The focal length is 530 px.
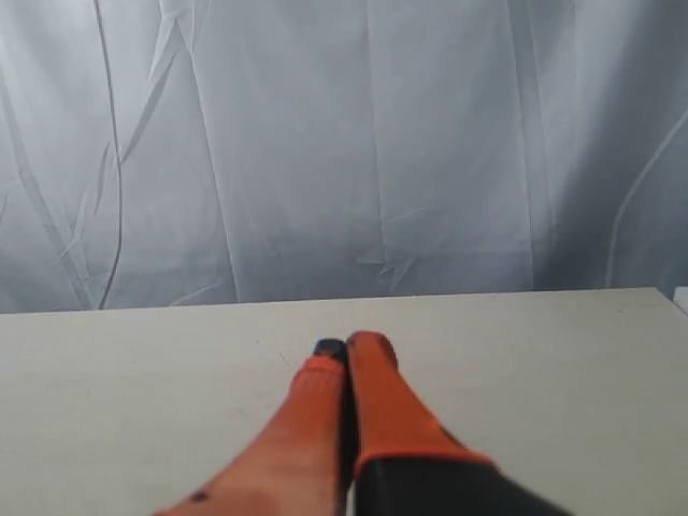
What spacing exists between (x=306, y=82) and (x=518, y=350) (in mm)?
454

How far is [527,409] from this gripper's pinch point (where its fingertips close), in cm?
44.1

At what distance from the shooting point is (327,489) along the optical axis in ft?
0.209

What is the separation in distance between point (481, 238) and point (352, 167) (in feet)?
0.740

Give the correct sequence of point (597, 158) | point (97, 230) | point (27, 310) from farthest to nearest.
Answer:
point (27, 310)
point (97, 230)
point (597, 158)

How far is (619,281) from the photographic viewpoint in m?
0.806

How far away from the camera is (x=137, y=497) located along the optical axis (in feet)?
1.465

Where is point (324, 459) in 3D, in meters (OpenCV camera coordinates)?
(-0.003, 0.030, 0.072)

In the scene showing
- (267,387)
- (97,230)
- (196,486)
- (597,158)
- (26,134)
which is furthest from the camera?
(97,230)

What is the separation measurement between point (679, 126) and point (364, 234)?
0.457 m

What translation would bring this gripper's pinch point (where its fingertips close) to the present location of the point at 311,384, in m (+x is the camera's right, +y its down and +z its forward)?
(-0.007, -0.007, -0.026)

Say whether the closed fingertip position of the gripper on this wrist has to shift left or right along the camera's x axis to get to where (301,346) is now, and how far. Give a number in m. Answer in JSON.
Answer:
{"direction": "left", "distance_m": 0.052}

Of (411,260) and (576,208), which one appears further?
(411,260)

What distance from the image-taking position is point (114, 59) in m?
0.767

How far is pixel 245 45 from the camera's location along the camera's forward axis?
0.740 metres

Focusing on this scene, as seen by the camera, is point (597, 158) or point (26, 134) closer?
point (597, 158)

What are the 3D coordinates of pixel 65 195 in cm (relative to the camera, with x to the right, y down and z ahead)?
(-45.6, -6.6, 87.6)

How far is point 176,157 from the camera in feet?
2.703

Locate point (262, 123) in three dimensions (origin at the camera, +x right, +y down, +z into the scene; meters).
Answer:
(-0.119, -0.166, 0.784)

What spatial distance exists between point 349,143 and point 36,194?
1.736 ft

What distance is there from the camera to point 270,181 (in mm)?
821

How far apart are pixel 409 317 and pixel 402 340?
0.177 ft

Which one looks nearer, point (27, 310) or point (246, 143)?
point (246, 143)

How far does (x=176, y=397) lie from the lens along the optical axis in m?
0.573

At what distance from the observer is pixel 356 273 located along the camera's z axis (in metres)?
0.864

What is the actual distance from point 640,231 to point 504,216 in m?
0.191

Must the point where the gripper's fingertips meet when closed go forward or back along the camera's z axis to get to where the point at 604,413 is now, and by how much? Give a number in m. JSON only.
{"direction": "forward", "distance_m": 0.371}
